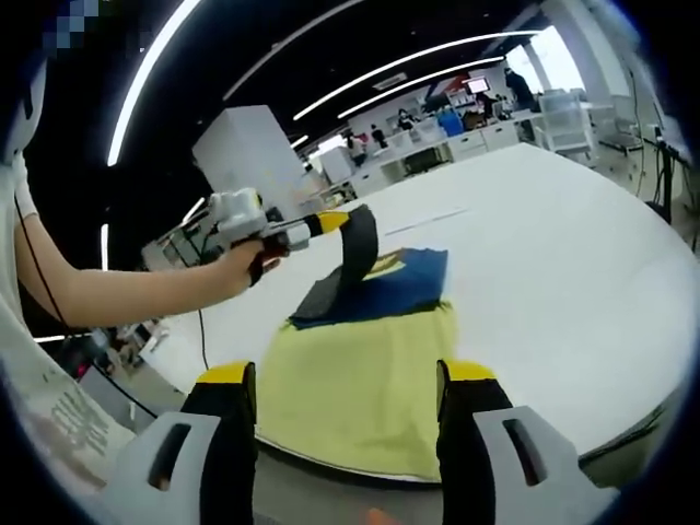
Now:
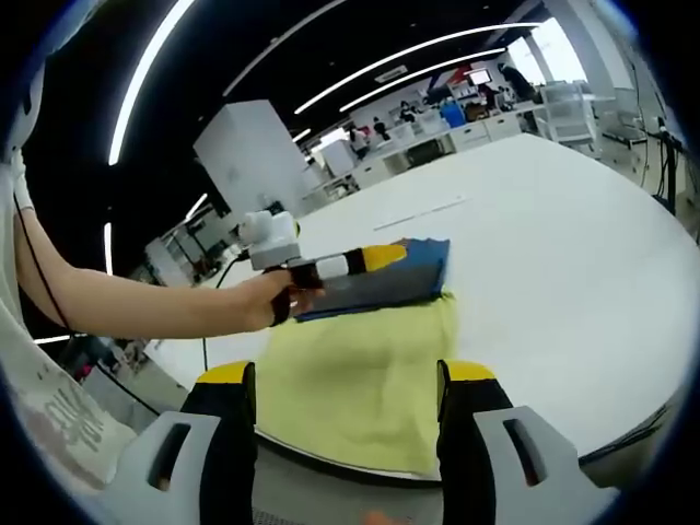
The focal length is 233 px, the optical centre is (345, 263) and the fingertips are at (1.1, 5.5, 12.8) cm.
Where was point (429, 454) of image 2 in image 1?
[430, 456]
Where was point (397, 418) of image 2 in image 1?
[398, 422]
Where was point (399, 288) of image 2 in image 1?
[398, 297]
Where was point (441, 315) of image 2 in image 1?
[439, 324]
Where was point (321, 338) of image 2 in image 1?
[321, 345]
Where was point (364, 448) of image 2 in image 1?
[365, 452]
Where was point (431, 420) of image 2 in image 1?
[431, 422]
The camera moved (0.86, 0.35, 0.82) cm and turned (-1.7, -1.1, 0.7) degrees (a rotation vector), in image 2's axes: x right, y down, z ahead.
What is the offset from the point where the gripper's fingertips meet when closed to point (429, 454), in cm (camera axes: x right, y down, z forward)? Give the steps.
Same point in image 1: (430, 456)
Lens distortion: too large to triangulate
Depth by eye: about 14.2 cm
Right of the camera: about 7.5 cm
Down from the camera: about 16.9 cm
From the fingertips = (right, down, depth) - fingertips = (7.5, 16.9, 14.2) - (1.1, 5.5, 12.8) = (6.4, 11.4, 1.4) cm
Between the fingers? no
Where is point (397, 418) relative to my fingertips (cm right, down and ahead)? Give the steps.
Same point in image 1: (398, 422)
Lens distortion: too large to triangulate
Depth by eye: about 19.5 cm
Right of the camera: about 5.4 cm
Down from the camera: about 15.9 cm
From the fingertips = (right, down, depth) - fingertips = (5.4, 15.9, 19.5) - (1.1, 5.5, 12.8) = (4.3, 10.4, 6.7) cm
Between the fingers? no
